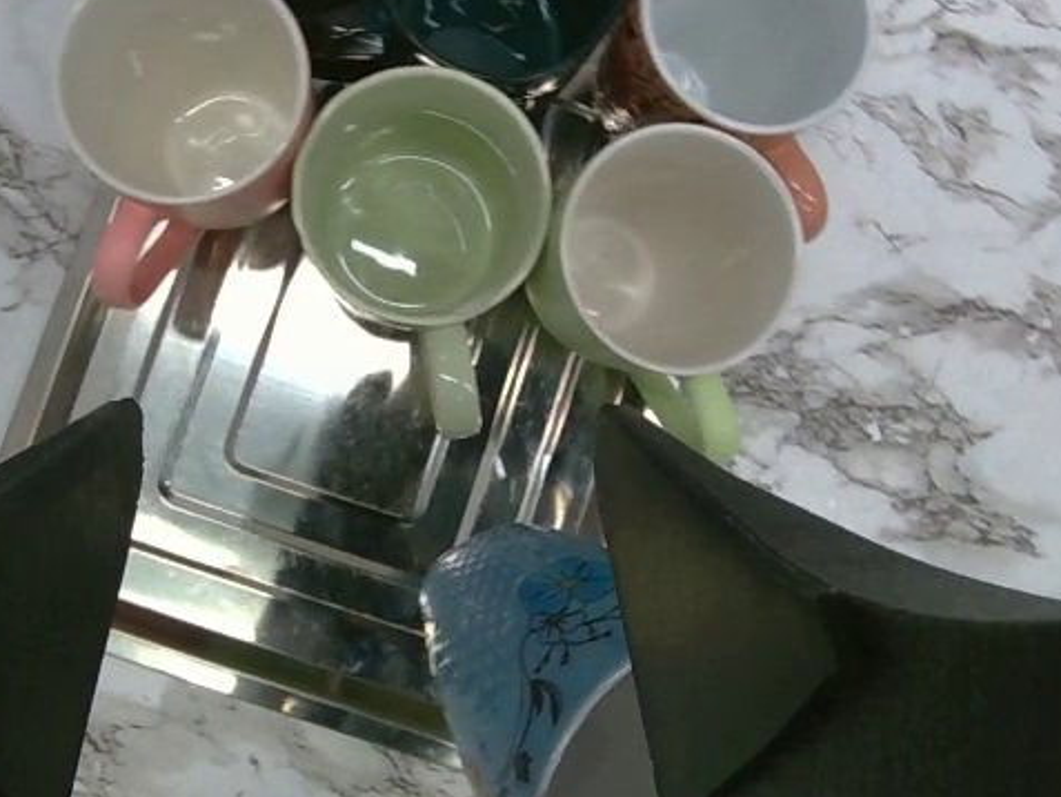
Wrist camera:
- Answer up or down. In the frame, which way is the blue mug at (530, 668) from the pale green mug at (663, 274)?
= down
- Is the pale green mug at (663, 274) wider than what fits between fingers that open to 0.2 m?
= Nope
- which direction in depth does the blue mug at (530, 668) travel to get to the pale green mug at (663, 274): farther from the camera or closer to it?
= farther
